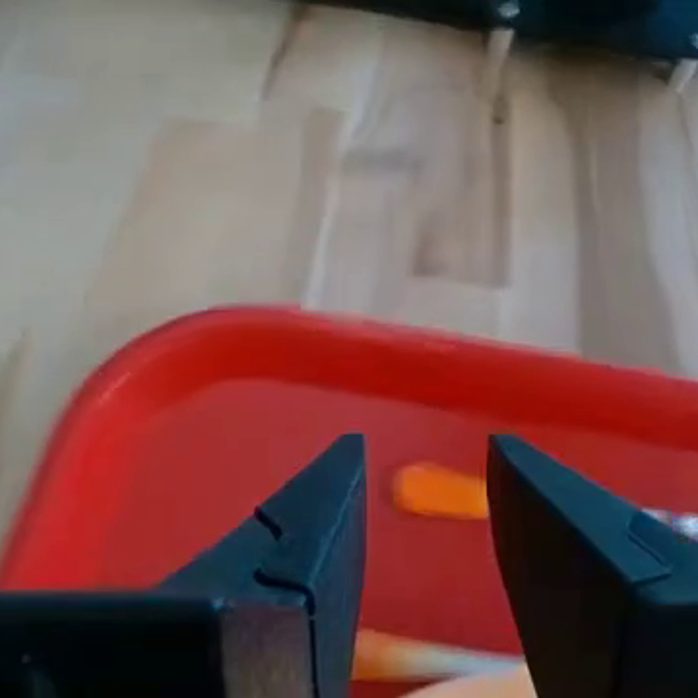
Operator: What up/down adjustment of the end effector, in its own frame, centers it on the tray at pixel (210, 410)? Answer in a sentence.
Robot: The gripper should go 1.9in down.
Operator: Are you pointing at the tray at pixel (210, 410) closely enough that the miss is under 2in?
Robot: No
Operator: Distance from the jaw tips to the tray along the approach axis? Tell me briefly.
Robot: 4.7in.
